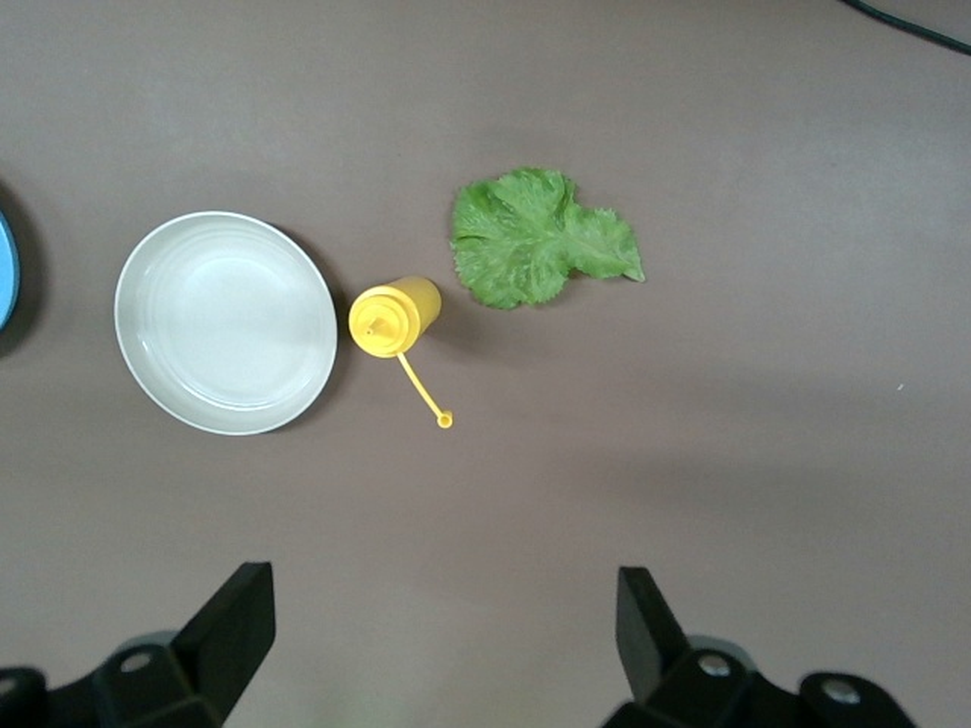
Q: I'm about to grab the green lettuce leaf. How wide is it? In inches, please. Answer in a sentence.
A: Width-wise, the green lettuce leaf comes in at 5.6 in.
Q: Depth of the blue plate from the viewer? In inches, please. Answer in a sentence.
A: Measured from the camera, the blue plate is 19.9 in away.
